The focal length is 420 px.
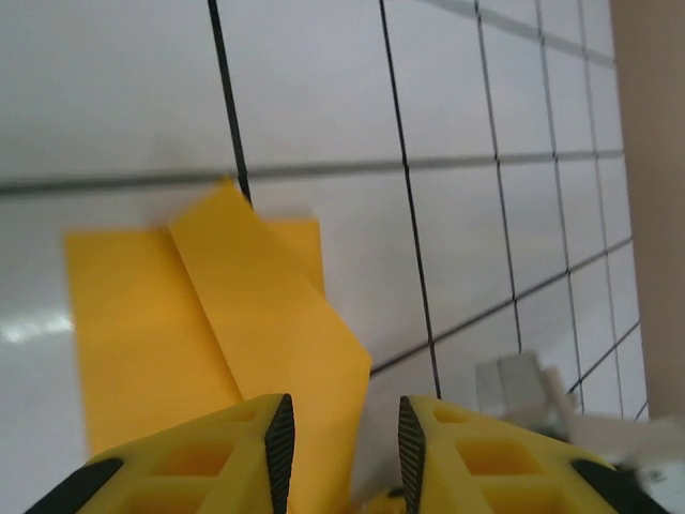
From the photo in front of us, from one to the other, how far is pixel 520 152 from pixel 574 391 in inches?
8.43

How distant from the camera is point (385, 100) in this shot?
222 millimetres

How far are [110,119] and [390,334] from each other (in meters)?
0.154

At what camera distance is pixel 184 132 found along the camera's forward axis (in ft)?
0.498

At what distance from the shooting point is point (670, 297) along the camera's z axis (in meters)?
0.543

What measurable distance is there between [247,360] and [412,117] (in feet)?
0.521

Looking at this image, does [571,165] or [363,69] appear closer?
[363,69]

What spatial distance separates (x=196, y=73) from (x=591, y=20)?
453 millimetres

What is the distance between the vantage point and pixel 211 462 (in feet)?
0.232

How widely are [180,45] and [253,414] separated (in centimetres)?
13.5

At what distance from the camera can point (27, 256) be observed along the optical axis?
12.1cm

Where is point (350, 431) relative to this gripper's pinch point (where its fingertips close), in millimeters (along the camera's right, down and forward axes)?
(3, 42, 94)

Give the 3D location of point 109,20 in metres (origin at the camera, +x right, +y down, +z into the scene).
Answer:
(-0.075, -0.078, 0.137)

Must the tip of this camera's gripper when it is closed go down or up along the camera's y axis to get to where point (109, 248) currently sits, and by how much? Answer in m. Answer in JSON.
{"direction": "up", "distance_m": 0.038}

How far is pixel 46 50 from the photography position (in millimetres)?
125

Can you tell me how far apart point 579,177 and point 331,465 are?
354mm

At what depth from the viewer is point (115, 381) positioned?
0.134m

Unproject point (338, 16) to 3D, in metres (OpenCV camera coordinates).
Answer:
(-0.001, -0.117, 0.202)

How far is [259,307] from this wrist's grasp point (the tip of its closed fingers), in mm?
78

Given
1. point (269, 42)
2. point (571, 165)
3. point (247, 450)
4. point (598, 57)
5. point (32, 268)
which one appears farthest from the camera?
point (598, 57)

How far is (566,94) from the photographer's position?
381 mm

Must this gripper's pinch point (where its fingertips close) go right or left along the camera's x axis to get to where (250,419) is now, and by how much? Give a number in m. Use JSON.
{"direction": "left", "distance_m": 0.018}

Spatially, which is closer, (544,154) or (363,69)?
(363,69)

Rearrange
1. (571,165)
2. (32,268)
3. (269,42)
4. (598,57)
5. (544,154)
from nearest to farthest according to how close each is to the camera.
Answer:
(32,268) < (269,42) < (544,154) < (571,165) < (598,57)

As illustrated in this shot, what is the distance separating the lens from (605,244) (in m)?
0.435

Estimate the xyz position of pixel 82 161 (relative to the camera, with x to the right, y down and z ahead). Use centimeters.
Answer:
(-8.0, -3.1, 13.1)
